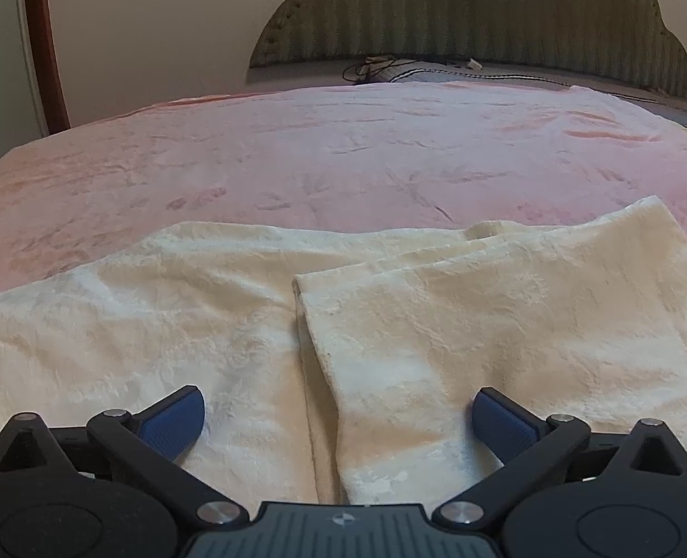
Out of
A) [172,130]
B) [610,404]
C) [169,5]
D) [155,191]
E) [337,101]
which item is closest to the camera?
[610,404]

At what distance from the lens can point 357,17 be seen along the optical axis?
1192 millimetres

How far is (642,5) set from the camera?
116.7cm

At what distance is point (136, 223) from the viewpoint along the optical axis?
0.283 metres

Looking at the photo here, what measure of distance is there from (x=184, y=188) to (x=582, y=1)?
5.664 ft

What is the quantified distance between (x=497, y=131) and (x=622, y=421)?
0.396 metres

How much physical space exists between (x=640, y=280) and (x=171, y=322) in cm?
22.9

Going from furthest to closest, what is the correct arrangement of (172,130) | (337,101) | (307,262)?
(337,101) > (172,130) > (307,262)

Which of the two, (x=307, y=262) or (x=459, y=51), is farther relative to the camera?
(x=459, y=51)

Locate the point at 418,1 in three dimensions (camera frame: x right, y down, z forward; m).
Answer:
(0.257, -0.952, 1.175)

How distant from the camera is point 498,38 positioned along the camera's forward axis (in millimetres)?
1270

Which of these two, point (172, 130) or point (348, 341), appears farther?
point (172, 130)

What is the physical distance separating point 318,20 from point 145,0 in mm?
610

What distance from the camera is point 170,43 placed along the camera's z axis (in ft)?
3.838

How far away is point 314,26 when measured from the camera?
1.193m

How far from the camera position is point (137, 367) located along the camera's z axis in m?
0.155

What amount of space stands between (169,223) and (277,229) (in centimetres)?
10.9

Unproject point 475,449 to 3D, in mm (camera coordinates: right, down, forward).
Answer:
(44, 56, 124)

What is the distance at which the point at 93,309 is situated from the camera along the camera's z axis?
17.1cm

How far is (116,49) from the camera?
3.718 ft

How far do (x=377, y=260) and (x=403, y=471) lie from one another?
10.4 cm

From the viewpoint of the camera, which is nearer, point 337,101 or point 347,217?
point 347,217

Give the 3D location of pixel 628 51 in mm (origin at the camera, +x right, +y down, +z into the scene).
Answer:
(1259, -1024, 1307)
